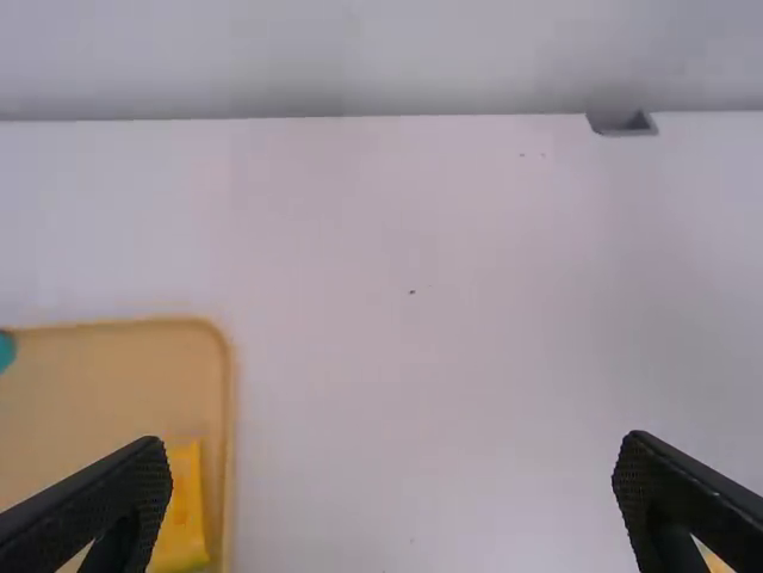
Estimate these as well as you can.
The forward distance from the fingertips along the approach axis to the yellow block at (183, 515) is eighty-four millimetres.
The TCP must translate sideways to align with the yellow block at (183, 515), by one hundred three millimetres left.
